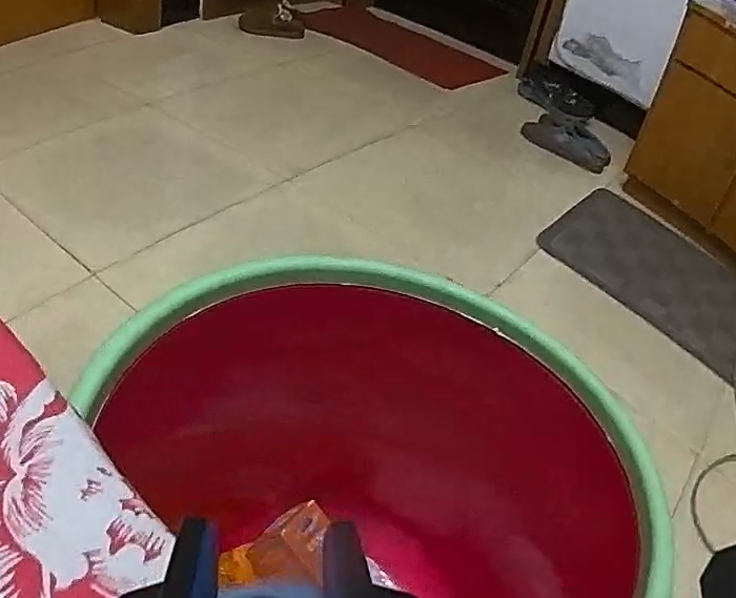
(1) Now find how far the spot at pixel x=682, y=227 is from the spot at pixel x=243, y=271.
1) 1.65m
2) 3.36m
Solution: 1
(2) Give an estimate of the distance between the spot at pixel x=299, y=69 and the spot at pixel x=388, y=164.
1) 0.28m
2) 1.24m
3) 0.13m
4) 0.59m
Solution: 4
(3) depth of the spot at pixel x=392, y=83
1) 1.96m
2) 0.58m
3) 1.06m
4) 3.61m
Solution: 1
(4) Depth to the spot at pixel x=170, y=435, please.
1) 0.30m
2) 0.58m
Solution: 1
